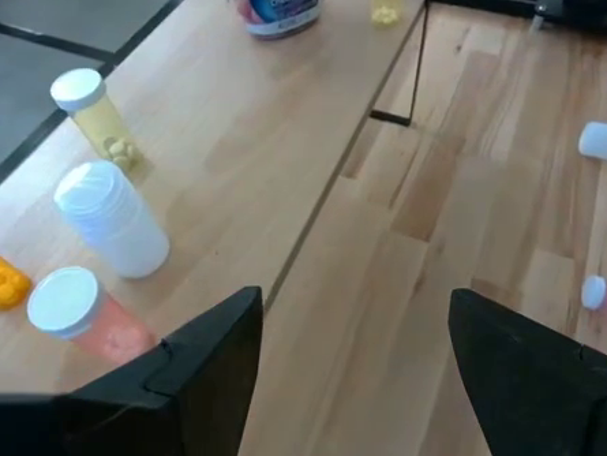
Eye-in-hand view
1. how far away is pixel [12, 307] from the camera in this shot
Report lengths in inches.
9.4
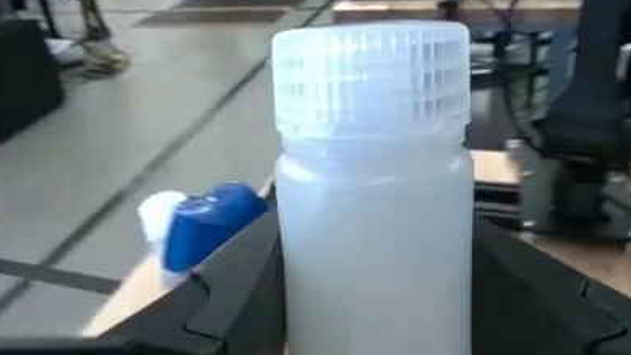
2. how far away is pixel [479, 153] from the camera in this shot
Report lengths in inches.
29.7
